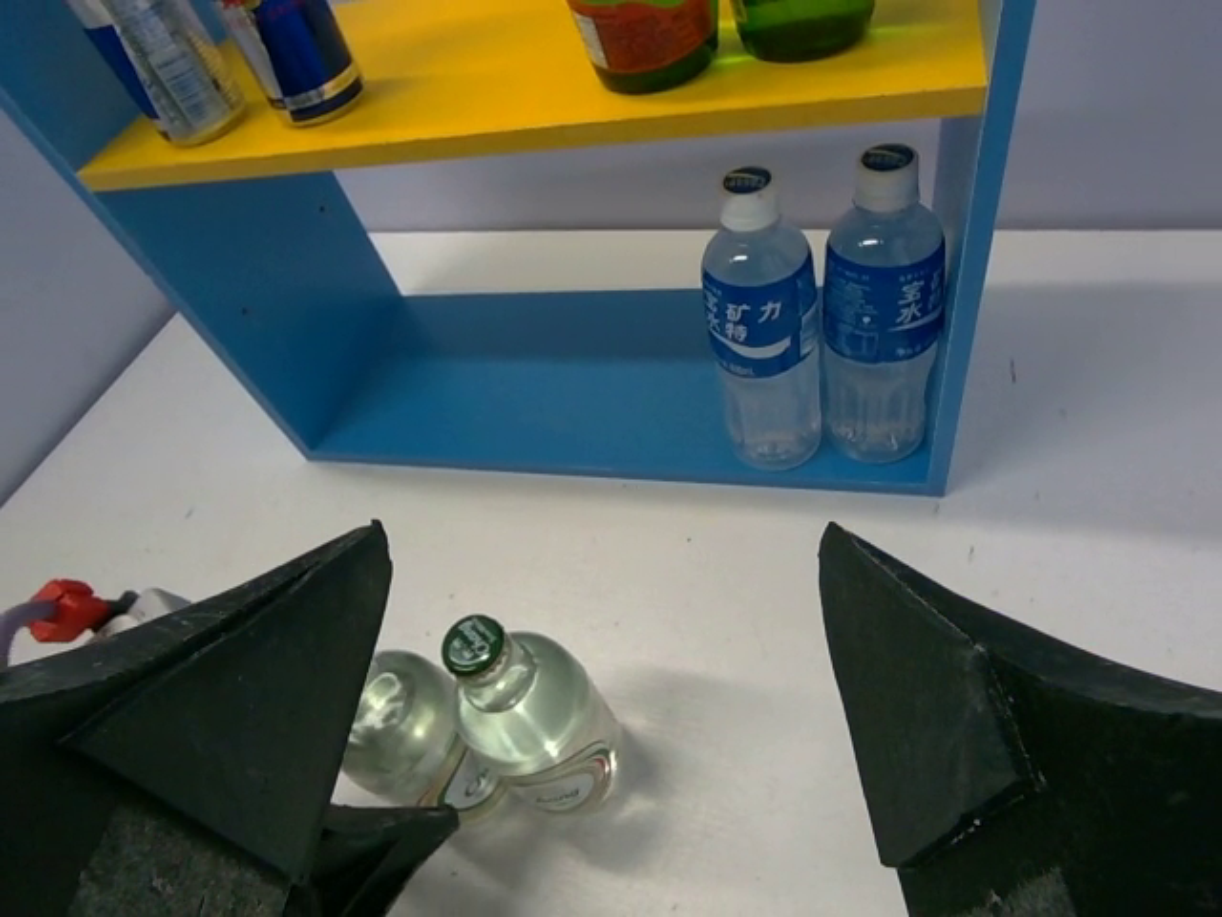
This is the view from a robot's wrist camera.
the green Chang cap span across ... 26 millimetres
distance camera to the yellow top board ... 394 millimetres
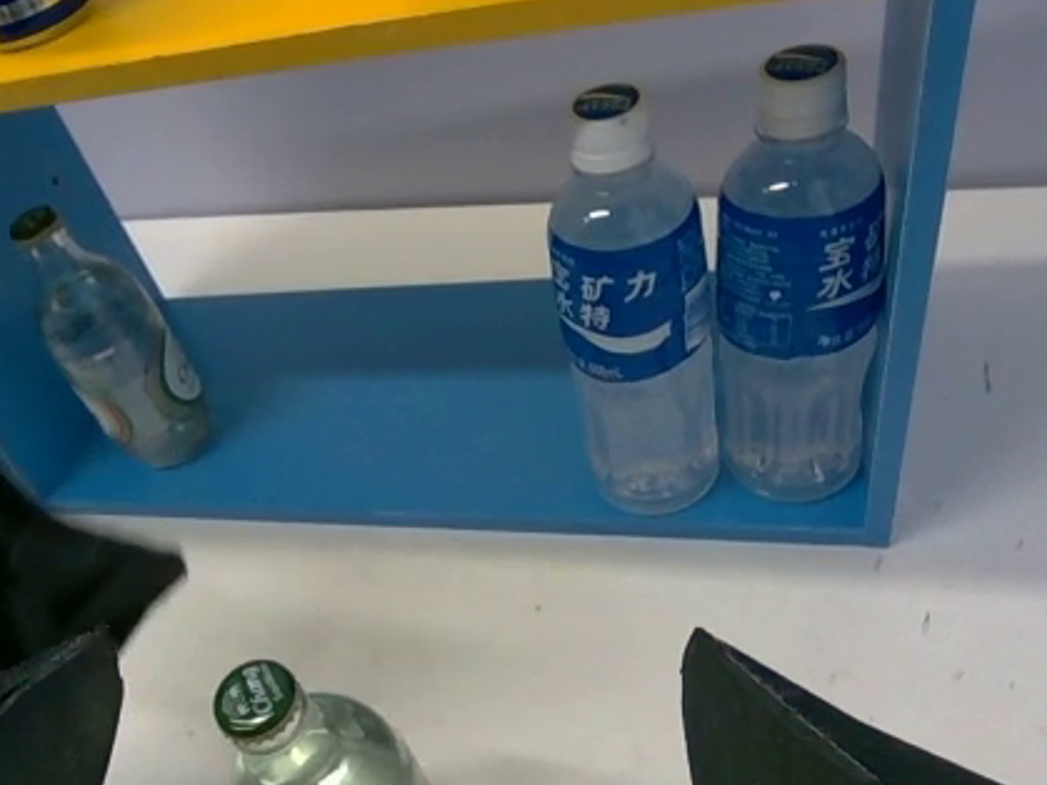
distance camera to the yellow top board ... 370 millimetres
